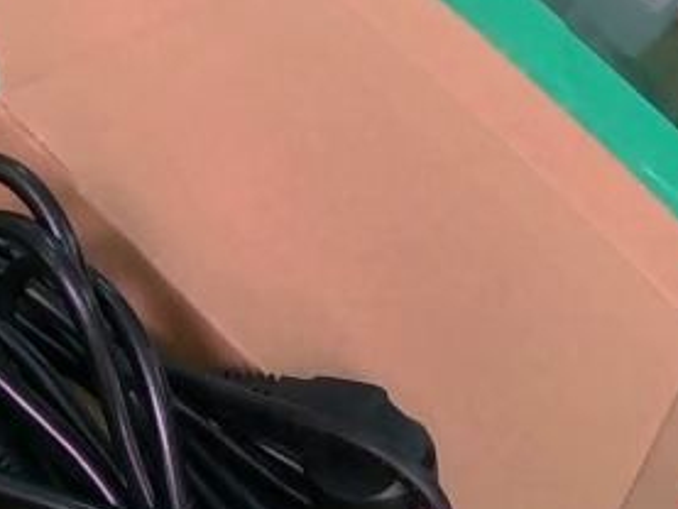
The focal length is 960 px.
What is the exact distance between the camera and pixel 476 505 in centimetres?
27.3

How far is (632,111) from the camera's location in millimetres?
704

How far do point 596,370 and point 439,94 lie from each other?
125mm

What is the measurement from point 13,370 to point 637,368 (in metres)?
0.224

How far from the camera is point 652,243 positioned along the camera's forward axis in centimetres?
39.0

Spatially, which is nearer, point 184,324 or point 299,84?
point 184,324

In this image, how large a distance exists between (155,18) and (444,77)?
0.399 feet

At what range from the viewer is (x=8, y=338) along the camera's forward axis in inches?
8.38

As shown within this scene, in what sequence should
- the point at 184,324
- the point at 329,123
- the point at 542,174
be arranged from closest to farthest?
the point at 184,324, the point at 329,123, the point at 542,174

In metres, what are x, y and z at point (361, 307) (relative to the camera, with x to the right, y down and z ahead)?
(0.006, 0.017, 0.300)

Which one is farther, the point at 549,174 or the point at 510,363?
the point at 549,174

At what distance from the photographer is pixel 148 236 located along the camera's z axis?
0.906 feet

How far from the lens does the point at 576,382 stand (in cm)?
32.5

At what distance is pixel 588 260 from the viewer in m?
0.367

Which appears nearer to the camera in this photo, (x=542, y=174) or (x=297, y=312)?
(x=297, y=312)

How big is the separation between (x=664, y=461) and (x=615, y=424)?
0.065ft

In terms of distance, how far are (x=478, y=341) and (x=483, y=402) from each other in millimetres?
23

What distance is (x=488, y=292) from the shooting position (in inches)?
13.03

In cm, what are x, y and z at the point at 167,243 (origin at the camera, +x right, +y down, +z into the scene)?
(-5.0, -0.3, 27.9)

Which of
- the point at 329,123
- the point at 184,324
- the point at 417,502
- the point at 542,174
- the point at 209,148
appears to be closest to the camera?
the point at 417,502

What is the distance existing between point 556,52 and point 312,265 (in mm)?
452

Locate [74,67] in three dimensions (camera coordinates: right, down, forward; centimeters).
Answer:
(-8.4, -5.9, 30.1)

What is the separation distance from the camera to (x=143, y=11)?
332mm
